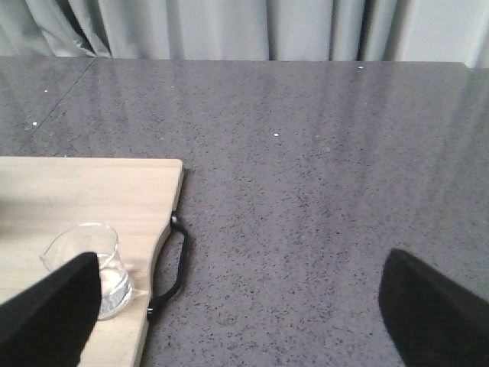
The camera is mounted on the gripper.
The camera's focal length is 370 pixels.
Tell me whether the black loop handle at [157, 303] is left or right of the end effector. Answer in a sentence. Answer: I'd say left.
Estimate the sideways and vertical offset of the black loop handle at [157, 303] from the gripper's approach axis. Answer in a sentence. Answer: It's 2.8 inches to the left and 5.0 inches down in the gripper's frame.
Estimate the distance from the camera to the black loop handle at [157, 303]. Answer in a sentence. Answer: I'd estimate 11.7 inches.
